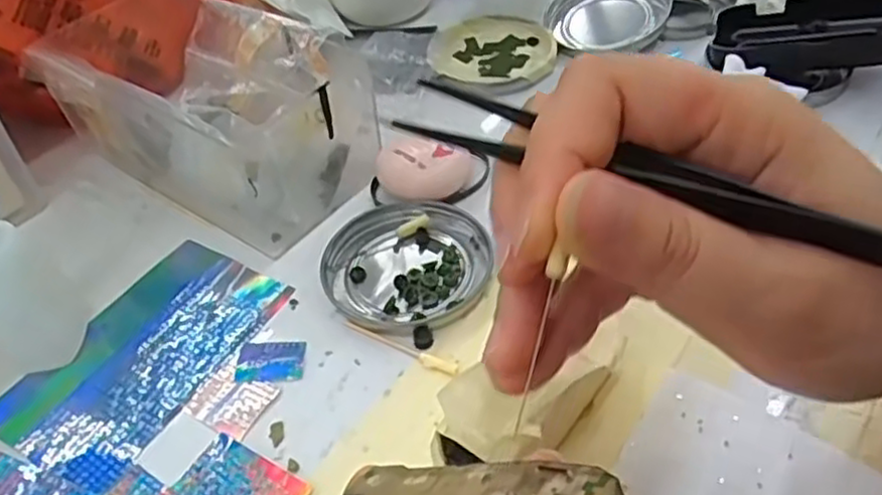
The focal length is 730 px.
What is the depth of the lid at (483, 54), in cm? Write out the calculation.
Edge pixels: (426, 54), (557, 54)
True size ~ 8.4 cm
Size in pixels = 557 - 426 = 131 px
Depth = focal length * true size / size in pixels = 730 * 8.4 / 131 = 46.8 cm
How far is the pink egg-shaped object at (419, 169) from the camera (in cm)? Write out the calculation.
Edge pixels: (375, 169), (474, 169)
True size ~ 5.1 cm
Size in pixels = 474 - 375 = 99 px
Depth = focal length * true size / size in pixels = 730 * 5.1 / 99 = 37.6 cm
